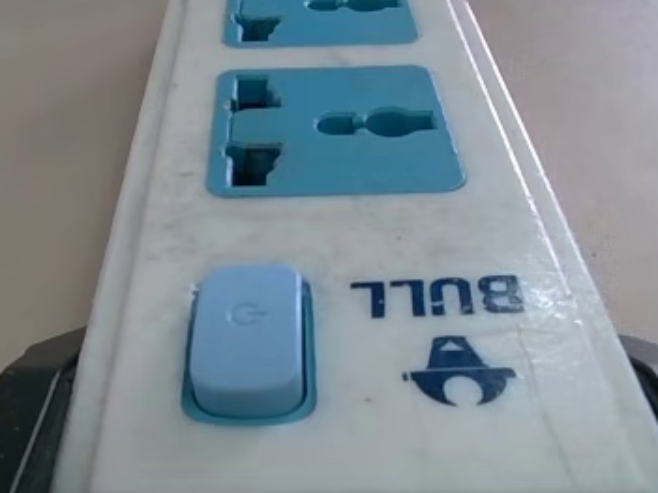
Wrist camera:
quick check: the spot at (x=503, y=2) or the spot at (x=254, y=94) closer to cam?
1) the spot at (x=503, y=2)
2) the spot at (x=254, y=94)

2) the spot at (x=254, y=94)

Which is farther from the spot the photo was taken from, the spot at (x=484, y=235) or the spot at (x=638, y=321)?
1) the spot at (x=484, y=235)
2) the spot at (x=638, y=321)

2) the spot at (x=638, y=321)

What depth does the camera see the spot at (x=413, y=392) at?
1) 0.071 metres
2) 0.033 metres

1) 0.071 metres

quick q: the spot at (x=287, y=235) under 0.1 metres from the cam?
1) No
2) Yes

2) Yes

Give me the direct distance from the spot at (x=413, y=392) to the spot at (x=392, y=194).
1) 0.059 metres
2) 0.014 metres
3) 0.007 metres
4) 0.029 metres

4) 0.029 metres

